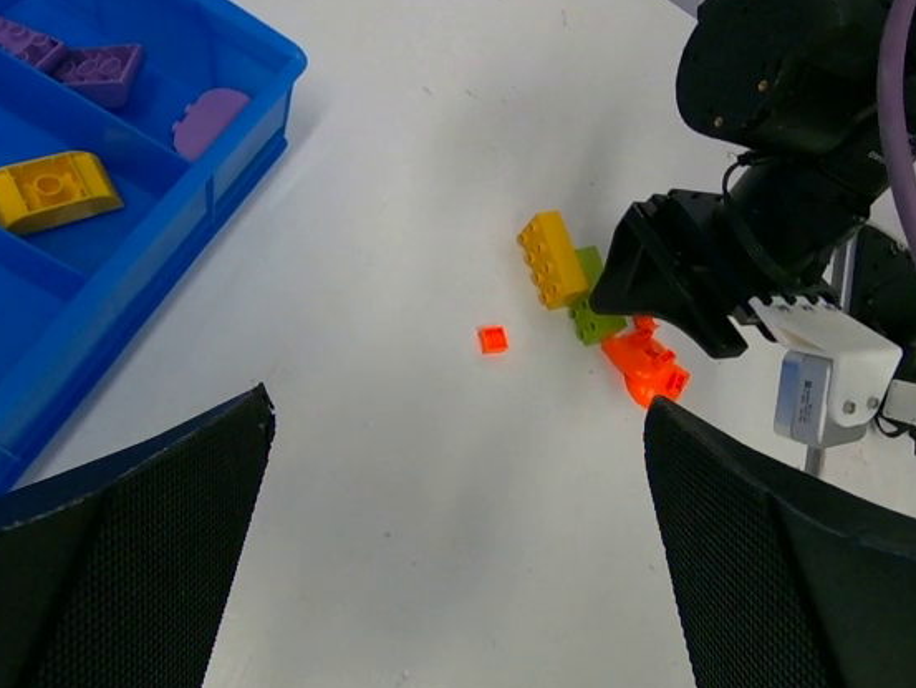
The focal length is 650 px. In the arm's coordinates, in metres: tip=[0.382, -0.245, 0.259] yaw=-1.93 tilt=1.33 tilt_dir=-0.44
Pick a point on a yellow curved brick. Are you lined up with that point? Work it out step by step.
Yellow curved brick: at (50, 191)
Going straight down, the gripper lands at: (323, 533)
Offset right in the image ≈ -0.174 m
Offset up in the image ≈ 0.170 m
Image right, in the arm's axes = (cos(yaw), sin(yaw)) = (cos(-1.93), sin(-1.93)) = (-0.352, -0.936)
Image up, in the arm's axes = (-sin(yaw), cos(yaw)) = (0.936, -0.352)
Move = offset right × image right + offset up × image up = -0.174 × (-0.352, -0.936) + 0.170 × (0.936, -0.352) = (0.220, 0.103) m
Target = tip + move = (0.382, -0.245) + (0.220, 0.103) = (0.602, -0.142) m
Distance to move = √(0.220² + 0.103²) = 0.243 m
Lined up (within 0.02 m)? 0.243 ≥ 0.02, so no
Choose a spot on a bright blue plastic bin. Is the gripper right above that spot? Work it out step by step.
Bright blue plastic bin: at (275, 85)
Going straight down, the gripper lands at: (323, 533)
Offset right in the image ≈ -0.063 m
Offset up in the image ≈ 0.224 m
Image right, in the arm's axes = (cos(yaw), sin(yaw)) = (cos(-1.93), sin(-1.93)) = (-0.352, -0.936)
Image up, in the arm's axes = (-sin(yaw), cos(yaw)) = (0.936, -0.352)
Move = offset right × image right + offset up × image up = -0.063 × (-0.352, -0.936) + 0.224 × (0.936, -0.352) = (0.232, -0.020) m
Target = tip + move = (0.382, -0.245) + (0.232, -0.020) = (0.614, -0.265) m
Distance to move = √(0.232² + (-0.020)²) = 0.233 m
Lined up (within 0.02 m)? 0.233 ≥ 0.02, so no
